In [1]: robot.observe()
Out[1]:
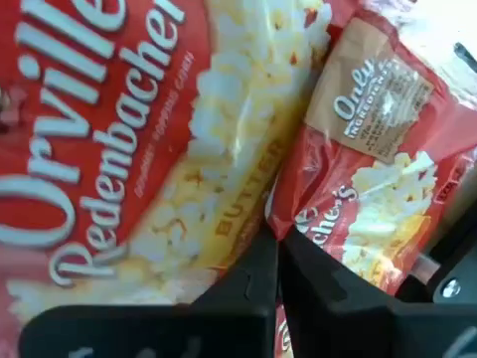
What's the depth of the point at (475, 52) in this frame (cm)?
About 11.3 centimeters.
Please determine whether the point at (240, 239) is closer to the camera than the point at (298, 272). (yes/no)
No
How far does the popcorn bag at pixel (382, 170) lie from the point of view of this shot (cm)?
Roughly 10.6 centimeters.
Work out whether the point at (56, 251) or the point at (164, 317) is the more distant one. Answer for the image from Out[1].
Probably the point at (56, 251).
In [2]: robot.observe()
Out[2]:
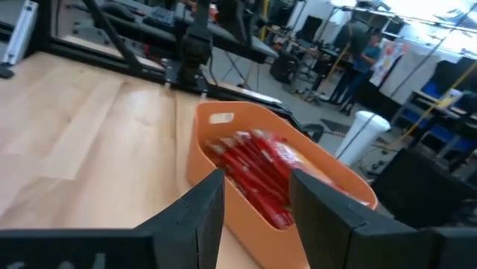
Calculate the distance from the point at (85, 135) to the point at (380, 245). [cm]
It comes to 45.5 centimeters.
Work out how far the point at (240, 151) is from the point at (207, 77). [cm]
Close to 49.9 centimeters.
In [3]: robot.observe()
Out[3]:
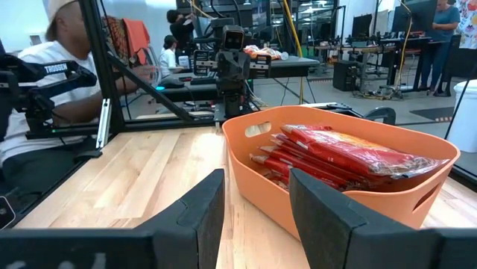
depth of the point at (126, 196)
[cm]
About 42.7 centimeters from the camera.
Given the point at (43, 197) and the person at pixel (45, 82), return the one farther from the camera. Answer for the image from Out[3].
The person at pixel (45, 82) sits farther back.
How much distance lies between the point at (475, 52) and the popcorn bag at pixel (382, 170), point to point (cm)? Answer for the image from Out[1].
roughly 5.8 centimeters
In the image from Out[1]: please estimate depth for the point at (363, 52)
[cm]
Looks like 8.8 centimeters.
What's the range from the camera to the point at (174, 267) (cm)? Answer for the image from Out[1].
Roughly 9.5 centimeters from the viewpoint.
